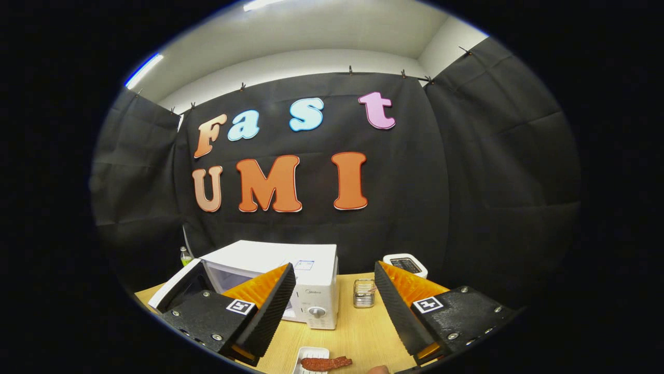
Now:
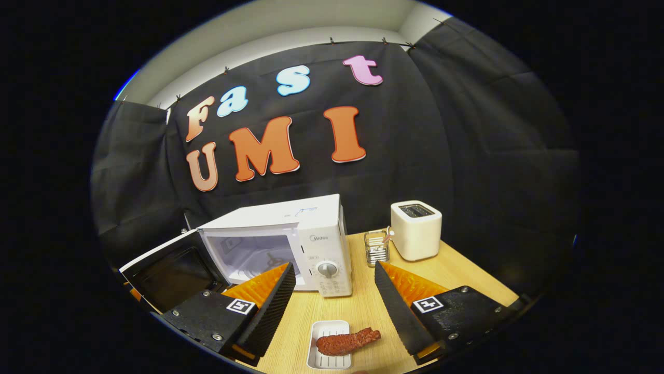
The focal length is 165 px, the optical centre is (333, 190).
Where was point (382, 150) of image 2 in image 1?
[383, 200]
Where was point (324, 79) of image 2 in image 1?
[337, 117]
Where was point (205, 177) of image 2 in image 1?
[209, 199]
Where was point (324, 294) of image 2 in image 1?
[311, 326]
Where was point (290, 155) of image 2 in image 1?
[294, 196]
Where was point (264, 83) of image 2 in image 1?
[277, 112]
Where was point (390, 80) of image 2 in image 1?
[402, 123]
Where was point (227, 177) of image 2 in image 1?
[230, 204]
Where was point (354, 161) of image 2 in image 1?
[354, 209]
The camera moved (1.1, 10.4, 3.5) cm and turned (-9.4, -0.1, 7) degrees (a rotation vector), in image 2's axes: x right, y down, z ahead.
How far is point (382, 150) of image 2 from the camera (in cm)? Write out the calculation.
Match in image 1: (383, 200)
Lens distortion: too large to triangulate
Depth ≈ 71.0 cm
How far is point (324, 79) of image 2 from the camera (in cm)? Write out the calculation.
Match in image 1: (337, 117)
Lens distortion: too large to triangulate
Depth ≈ 65.5 cm
